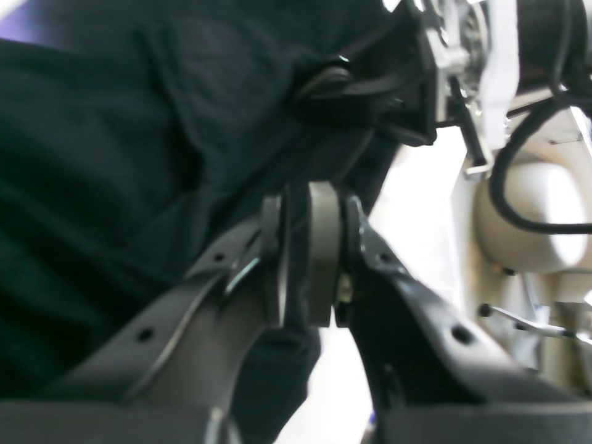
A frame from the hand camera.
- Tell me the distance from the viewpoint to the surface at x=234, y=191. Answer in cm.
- That's 18.5cm.
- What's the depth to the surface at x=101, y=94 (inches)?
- Looks like 6.0in.
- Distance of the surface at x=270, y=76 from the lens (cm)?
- 19.2cm or so.
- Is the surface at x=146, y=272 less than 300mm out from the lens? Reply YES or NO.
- YES.
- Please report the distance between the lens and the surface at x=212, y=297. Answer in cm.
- Estimated at 7.1cm.
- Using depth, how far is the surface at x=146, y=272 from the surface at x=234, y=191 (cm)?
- Around 6.2cm, point to point.
